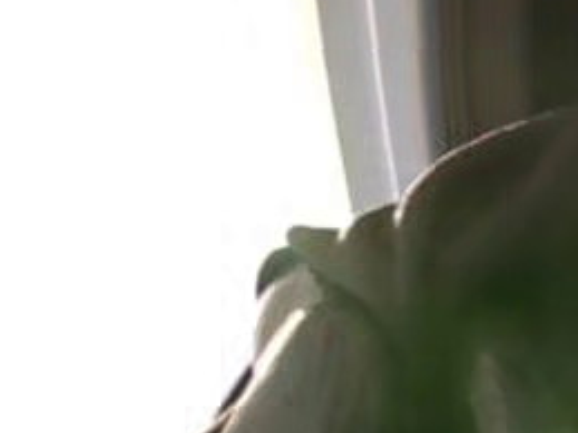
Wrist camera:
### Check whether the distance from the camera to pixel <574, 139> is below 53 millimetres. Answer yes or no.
no

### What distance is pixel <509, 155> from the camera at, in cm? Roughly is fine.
about 11 centimetres

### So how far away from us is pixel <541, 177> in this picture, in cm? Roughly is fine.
about 10 centimetres

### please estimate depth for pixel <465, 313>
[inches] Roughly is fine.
about 3 inches

